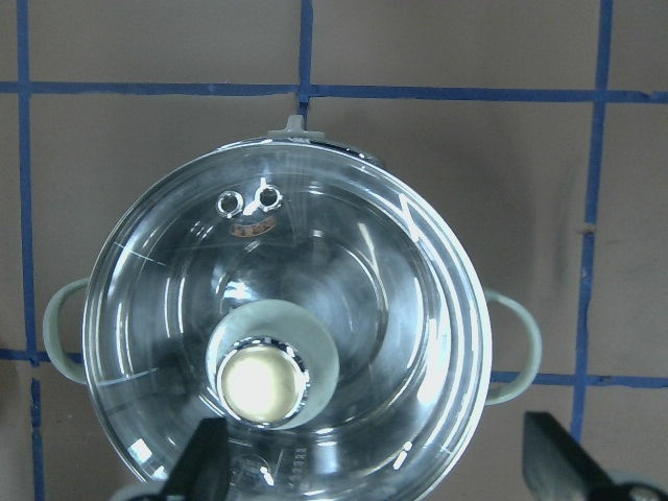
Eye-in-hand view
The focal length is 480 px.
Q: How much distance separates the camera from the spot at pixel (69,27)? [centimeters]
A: 40.5 cm.
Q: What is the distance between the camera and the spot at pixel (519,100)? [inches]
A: 15.5 in.
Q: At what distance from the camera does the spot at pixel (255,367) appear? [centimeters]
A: 22.4 cm.
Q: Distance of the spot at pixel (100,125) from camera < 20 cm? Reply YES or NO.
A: NO.
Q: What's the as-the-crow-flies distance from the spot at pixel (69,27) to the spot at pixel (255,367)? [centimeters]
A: 35.6 cm.
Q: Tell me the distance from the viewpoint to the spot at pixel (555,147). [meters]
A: 0.395 m.
